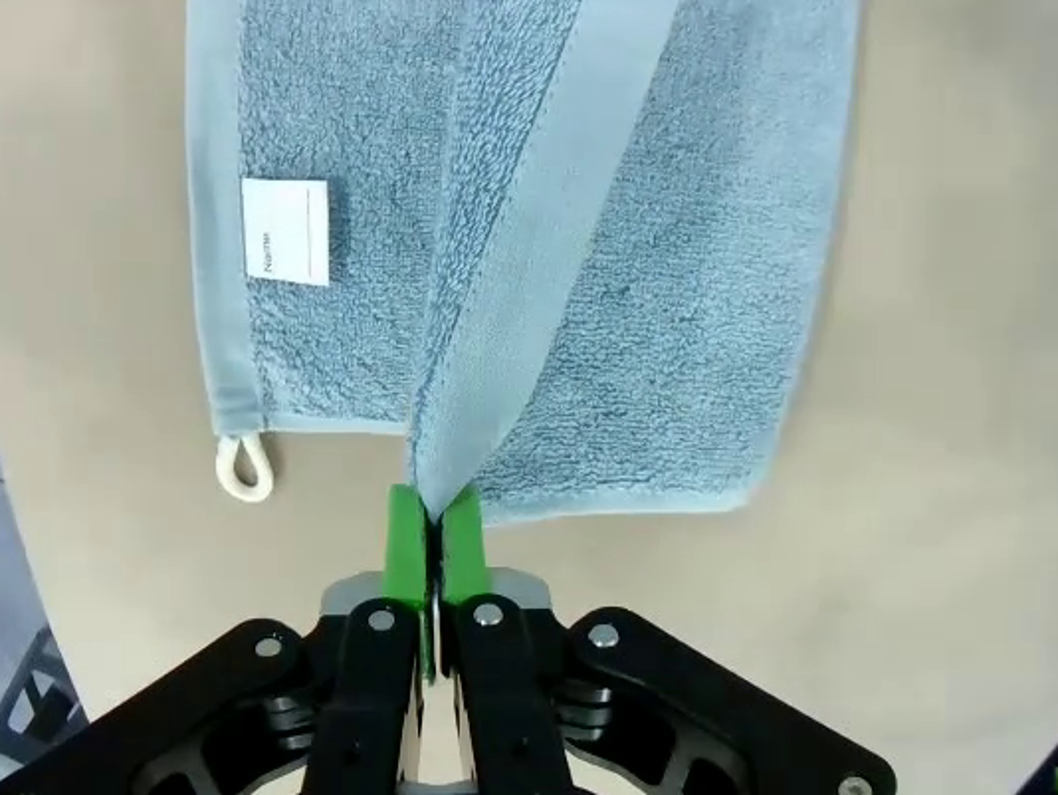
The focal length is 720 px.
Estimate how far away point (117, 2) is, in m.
0.197
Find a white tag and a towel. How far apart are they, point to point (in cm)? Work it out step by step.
White tag: pixel (286, 211), depth ≈ 21.3 cm
Towel: pixel (559, 72), depth ≈ 16.9 cm
Difference in the image plane ≈ 8.1 cm
Depth difference = 21.3 - 16.9 = 4.4 cm
Straight-line distance = sqrt(difference in the image plane^2 + depth difference^2) = sqrt(8.1^2 + 4.4^2) = 9.2 cm
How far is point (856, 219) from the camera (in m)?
0.191
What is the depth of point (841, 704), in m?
0.267
